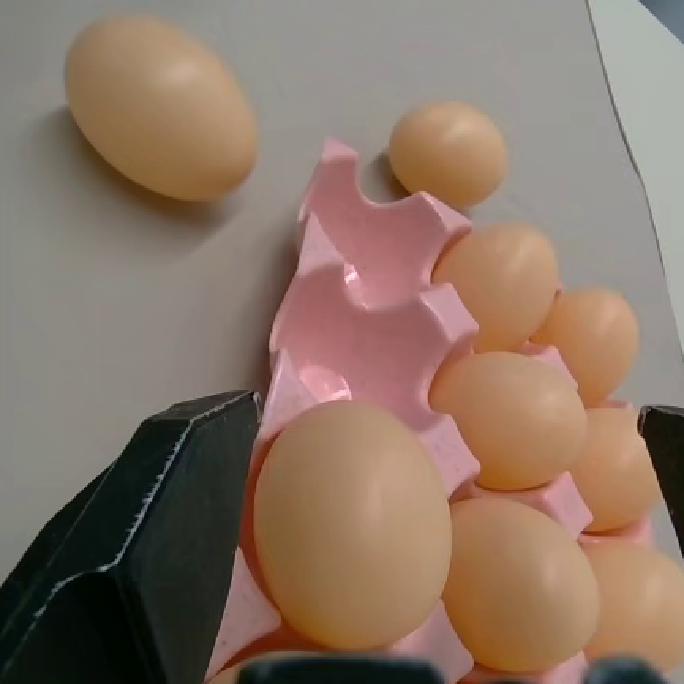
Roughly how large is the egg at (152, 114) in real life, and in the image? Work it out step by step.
Real span ≈ 4.0 cm
Opposite edges: (107, 161), (214, 53)
Span in the image = √((214 - 107)² + (161 - 53)²) = 152 px
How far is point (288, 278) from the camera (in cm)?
19.1
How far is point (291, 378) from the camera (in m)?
0.137
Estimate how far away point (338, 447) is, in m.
0.118
